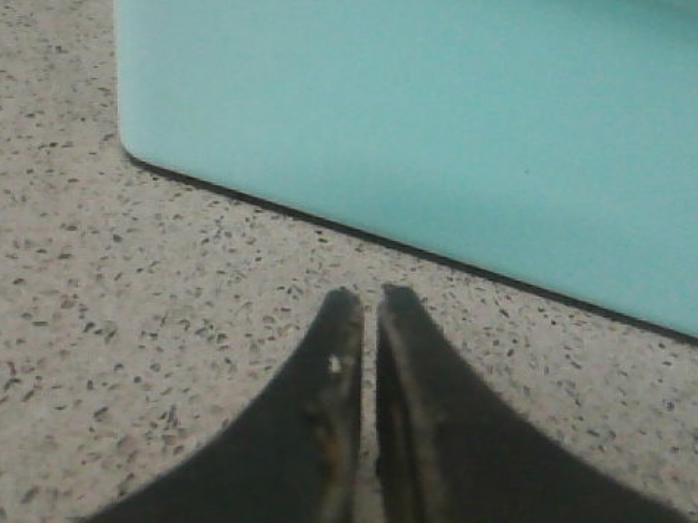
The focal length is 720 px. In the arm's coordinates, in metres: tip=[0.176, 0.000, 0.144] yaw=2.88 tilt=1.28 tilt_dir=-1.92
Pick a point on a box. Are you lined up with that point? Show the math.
Box: pixel (485, 112)
Where the gripper would land if lowered vertically: (296, 509)
Offset right in the image ≈ 0.025 m
Offset up in the image ≈ 0.069 m
Image right, in the arm's axes = (cos(yaw), sin(yaw)) = (cos(2.88), sin(2.88)) = (-0.966, 0.259)
Image up, in the arm's axes = (-sin(yaw), cos(yaw)) = (-0.259, -0.966)
Move = offset right * image right + offset up * image up = 0.025 * (-0.966, 0.259) + 0.069 * (-0.259, -0.966) = (-0.042, -0.060) m
Target = tip + move = (0.176, 0.000) + (-0.042, -0.060) = (0.134, -0.060) m
Length of the move = sqrt((-0.042)^2 + (-0.060)^2) = 0.073 m
Lined up (within 0.02 m)? 0.073 >= 0.02, so no
